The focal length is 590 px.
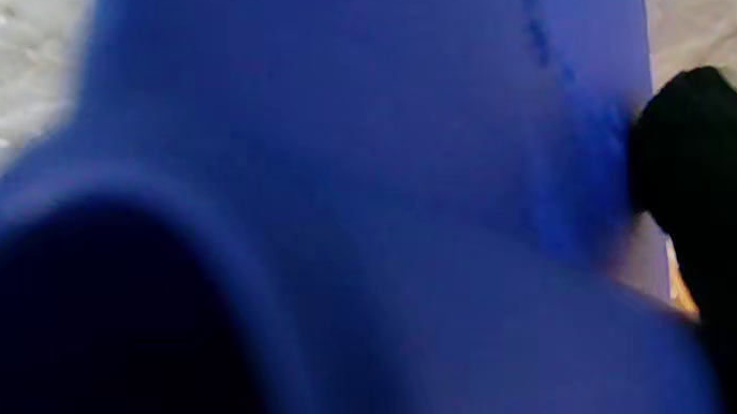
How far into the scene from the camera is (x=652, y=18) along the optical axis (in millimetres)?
206

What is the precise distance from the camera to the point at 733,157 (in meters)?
0.069

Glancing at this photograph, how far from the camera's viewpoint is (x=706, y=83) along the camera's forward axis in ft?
0.254

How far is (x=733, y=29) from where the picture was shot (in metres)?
0.223

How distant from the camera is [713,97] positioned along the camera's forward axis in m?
0.076

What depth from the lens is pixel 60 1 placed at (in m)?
0.152
